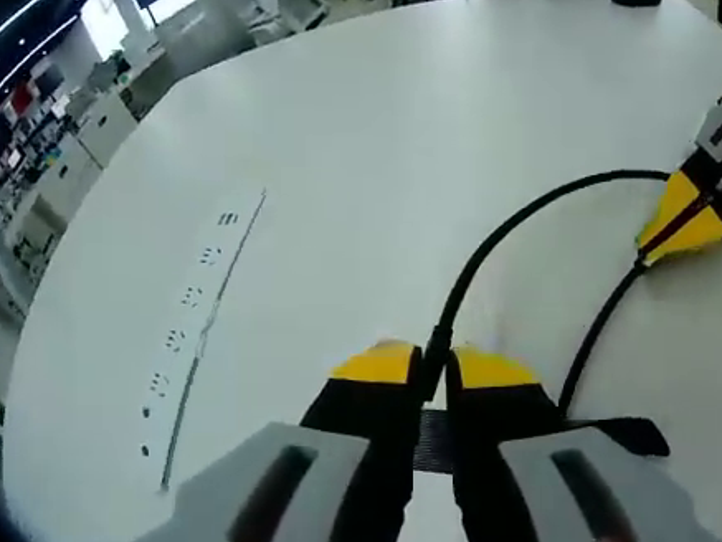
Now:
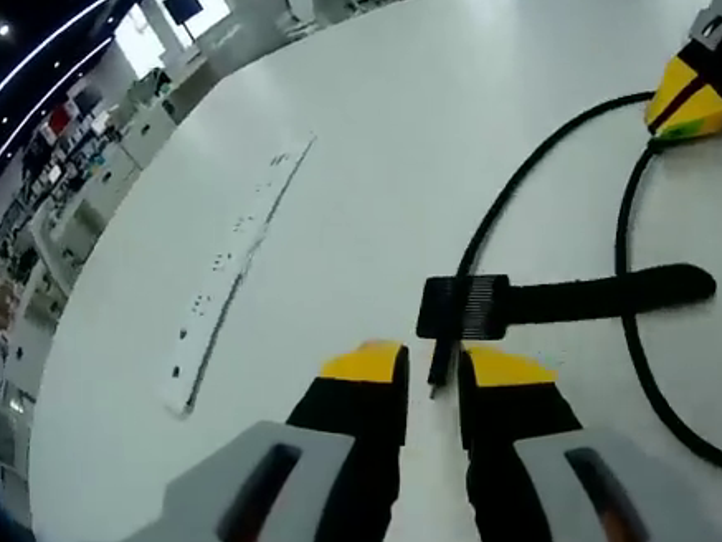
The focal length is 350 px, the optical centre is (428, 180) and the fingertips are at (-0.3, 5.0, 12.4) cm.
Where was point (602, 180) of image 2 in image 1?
[572, 277]
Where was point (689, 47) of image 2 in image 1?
[695, 157]
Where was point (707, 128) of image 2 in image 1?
[698, 247]
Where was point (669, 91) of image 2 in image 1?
[668, 212]
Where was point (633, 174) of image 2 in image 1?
[614, 294]
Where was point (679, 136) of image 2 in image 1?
[670, 257]
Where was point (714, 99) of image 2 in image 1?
[714, 224]
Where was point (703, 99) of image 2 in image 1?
[702, 224]
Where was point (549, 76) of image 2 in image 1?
[528, 126]
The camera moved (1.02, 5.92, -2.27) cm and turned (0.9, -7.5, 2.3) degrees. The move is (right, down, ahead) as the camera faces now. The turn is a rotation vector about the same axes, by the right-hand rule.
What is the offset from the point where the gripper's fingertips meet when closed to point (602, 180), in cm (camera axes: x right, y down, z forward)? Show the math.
Same point in image 1: (572, 277)
Lens distortion: too large to triangulate
Depth by eye ≈ 18.5 cm
Right of the camera ≈ 10.1 cm
Down from the camera ≈ 0.1 cm
Offset = (right, down, depth) − fingertips = (10.1, 0.1, 18.5) − (-0.3, 5.0, 12.4) = (10.4, -4.9, 6.1) cm
Between the fingers? no
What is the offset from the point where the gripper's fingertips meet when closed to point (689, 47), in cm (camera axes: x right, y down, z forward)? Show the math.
Same point in image 1: (695, 157)
Lens distortion: too large to triangulate
Depth by eye ≈ 15.7 cm
Right of the camera ≈ 15.9 cm
Down from the camera ≈ -8.1 cm
Offset = (right, down, depth) − fingertips = (15.9, -8.1, 15.7) − (-0.3, 5.0, 12.4) = (16.2, -13.1, 3.3) cm
Between the fingers? no
